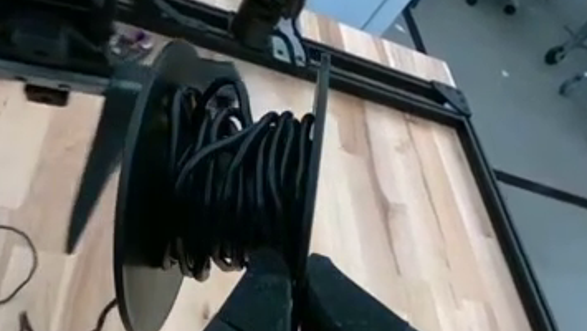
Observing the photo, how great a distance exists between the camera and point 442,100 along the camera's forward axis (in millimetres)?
876

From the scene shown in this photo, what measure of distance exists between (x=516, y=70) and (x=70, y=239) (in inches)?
128.05

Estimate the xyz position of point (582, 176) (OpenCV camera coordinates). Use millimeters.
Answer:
(1389, 55, 2715)

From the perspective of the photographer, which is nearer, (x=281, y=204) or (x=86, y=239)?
(x=281, y=204)

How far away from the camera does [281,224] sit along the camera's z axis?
12.1 centimetres

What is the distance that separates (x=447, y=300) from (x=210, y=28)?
0.448 meters

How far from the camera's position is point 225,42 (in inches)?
27.99

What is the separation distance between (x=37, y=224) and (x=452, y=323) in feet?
1.455

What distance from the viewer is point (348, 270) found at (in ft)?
1.902

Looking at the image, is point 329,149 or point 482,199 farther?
point 482,199

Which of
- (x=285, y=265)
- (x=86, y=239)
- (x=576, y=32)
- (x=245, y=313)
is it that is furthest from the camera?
(x=576, y=32)

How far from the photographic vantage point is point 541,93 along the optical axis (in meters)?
3.094

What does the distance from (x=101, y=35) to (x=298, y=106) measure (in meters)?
0.487

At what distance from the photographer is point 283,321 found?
74mm

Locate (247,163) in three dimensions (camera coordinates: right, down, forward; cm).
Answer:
(-1.1, -0.1, 12.6)

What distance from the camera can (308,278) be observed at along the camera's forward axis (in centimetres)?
9.2

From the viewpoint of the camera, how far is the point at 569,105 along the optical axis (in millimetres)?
3173

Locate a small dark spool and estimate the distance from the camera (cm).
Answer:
[215,172], 12.6 cm
